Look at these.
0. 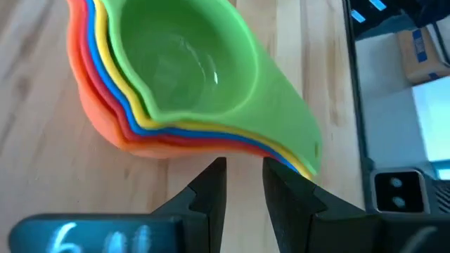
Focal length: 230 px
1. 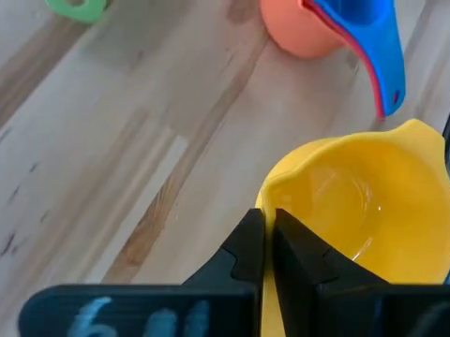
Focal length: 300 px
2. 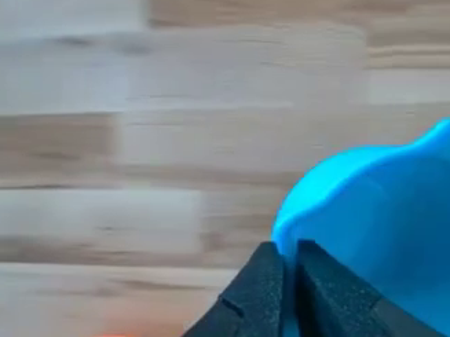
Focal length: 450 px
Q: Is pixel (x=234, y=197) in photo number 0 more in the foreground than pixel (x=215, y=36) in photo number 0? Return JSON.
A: {"value": false}
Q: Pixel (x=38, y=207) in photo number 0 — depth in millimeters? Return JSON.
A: {"value_mm": 105}
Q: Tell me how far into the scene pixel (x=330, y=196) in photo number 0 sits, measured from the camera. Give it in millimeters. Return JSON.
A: {"value_mm": 68}
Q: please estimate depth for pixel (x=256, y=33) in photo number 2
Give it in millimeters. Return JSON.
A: {"value_mm": 239}
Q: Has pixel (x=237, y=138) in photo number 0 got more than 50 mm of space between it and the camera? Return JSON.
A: {"value": true}
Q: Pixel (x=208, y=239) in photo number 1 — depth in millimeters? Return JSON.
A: {"value_mm": 207}
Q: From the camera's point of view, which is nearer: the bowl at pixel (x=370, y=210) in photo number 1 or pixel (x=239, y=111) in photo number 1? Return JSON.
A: {"value": "bowl at pixel (x=370, y=210) in photo number 1"}
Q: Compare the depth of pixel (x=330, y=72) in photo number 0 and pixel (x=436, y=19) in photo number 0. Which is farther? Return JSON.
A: {"value": "pixel (x=436, y=19) in photo number 0"}
